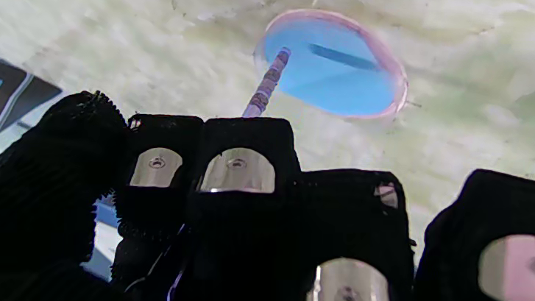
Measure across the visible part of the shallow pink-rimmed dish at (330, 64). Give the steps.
True size ≈ 8.8 cm
Opposite edges: (266, 30), (404, 100)
Size in the image = √((404 − 266)² + (100 − 30)²) = 155 px
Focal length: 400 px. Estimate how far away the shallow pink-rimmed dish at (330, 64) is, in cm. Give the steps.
Depth = focal length × true size / size in the image = 400 × 8.8 / 155 = 22.7 cm
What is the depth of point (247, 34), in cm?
24.9
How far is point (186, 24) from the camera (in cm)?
27.4
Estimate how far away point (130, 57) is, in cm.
36.9
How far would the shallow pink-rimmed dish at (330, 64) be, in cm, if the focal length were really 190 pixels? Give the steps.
Depth = focal length × true size / size in the image = 190 × 8.8 / 155 = 10.8 cm
